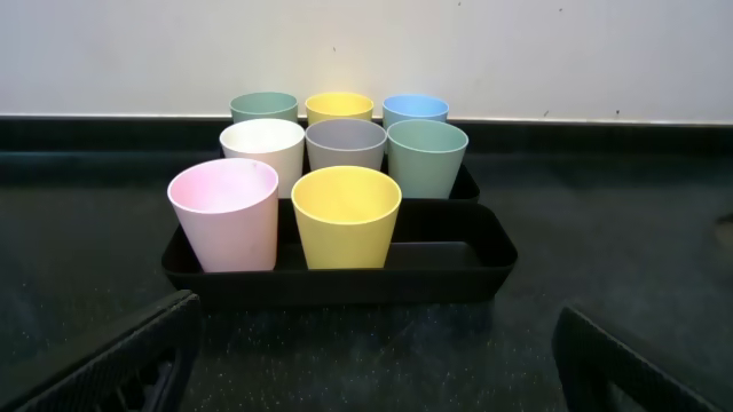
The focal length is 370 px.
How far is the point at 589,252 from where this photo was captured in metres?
0.35

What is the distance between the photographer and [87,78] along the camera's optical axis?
0.44 meters

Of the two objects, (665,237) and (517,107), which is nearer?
(665,237)

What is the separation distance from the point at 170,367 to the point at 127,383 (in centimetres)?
1.7

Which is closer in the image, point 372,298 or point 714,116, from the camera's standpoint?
point 372,298

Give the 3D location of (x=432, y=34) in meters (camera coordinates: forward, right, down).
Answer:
(0.438, 0.088, -0.204)

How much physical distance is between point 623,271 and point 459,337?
18.0cm

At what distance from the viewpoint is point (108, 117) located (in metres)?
0.46

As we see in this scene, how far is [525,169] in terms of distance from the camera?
0.48 metres

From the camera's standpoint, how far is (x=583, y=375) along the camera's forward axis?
0.279 ft

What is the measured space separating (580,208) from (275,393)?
37.1 centimetres

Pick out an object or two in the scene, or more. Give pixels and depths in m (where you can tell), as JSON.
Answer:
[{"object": "pink cup", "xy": [226, 214], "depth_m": 0.237}, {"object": "black tray", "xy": [481, 245], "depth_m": 0.333}, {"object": "yellow cup", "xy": [345, 214]}]

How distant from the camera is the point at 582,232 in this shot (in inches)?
14.84

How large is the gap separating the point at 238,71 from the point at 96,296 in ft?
0.95

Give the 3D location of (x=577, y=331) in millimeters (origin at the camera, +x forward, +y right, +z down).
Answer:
(87, 52, 30)

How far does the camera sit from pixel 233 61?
1.449 feet

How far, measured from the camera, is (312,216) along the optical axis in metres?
0.24
